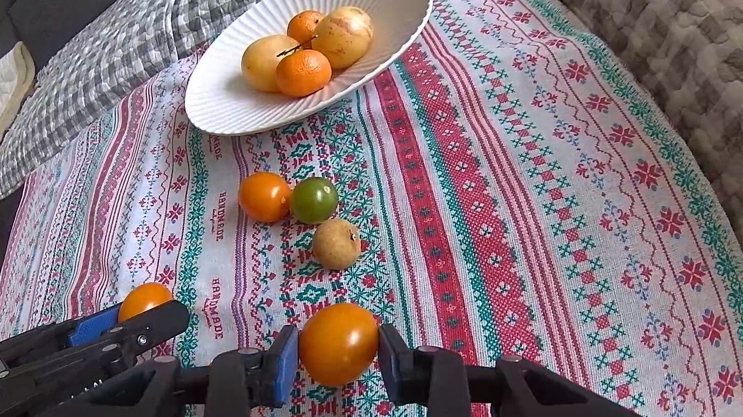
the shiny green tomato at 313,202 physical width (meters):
0.027
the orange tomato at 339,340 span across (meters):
0.031
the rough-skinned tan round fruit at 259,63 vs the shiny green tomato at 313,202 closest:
shiny green tomato
